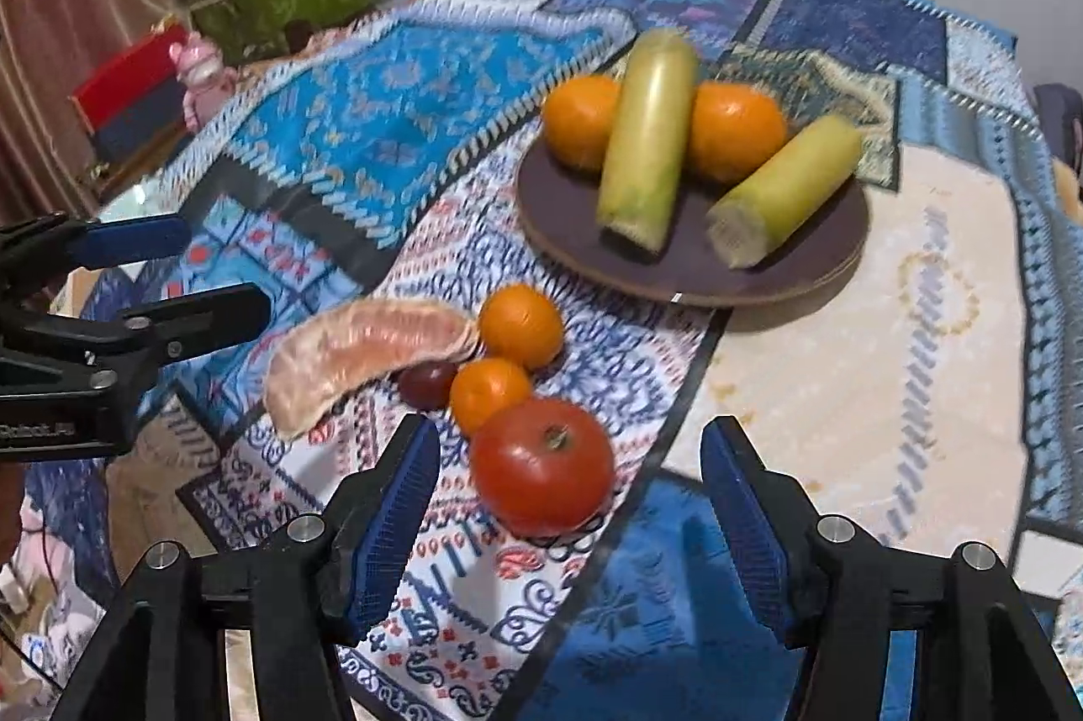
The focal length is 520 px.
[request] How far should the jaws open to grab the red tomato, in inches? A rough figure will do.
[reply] 2 inches.
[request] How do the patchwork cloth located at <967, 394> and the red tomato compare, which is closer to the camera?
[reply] The red tomato.
